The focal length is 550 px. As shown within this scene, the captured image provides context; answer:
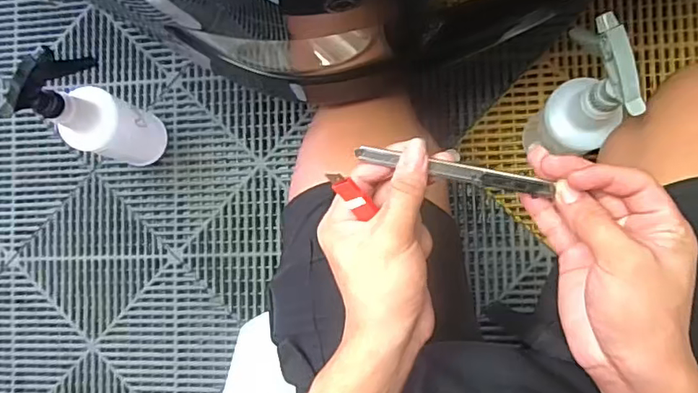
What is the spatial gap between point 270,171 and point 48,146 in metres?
0.377

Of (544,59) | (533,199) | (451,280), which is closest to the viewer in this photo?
(533,199)

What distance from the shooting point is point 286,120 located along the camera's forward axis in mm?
847

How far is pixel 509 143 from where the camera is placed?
31.34 inches

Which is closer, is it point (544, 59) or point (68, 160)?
point (544, 59)

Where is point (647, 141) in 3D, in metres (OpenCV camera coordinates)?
(0.286, -0.053, 0.531)

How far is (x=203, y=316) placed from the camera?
84.2 centimetres

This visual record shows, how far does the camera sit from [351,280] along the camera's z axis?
1.150ft

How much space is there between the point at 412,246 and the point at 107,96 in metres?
0.528

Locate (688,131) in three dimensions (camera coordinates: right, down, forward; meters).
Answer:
(0.306, -0.059, 0.499)

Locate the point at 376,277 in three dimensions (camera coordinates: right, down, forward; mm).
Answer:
(17, 50, 341)

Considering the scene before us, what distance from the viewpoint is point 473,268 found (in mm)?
782

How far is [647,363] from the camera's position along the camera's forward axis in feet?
1.008

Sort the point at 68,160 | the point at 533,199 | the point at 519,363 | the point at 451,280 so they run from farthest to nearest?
the point at 68,160
the point at 451,280
the point at 519,363
the point at 533,199

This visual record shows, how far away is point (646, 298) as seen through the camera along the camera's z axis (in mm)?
303

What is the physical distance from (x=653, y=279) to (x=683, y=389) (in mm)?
64

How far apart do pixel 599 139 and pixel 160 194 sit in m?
0.629

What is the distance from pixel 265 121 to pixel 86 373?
486 millimetres

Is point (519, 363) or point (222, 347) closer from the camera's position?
point (519, 363)

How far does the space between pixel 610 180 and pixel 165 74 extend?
0.722 meters

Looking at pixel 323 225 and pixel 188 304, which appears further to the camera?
pixel 188 304

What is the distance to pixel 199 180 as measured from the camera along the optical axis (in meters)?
0.860

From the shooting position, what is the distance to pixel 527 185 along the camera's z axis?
1.179ft
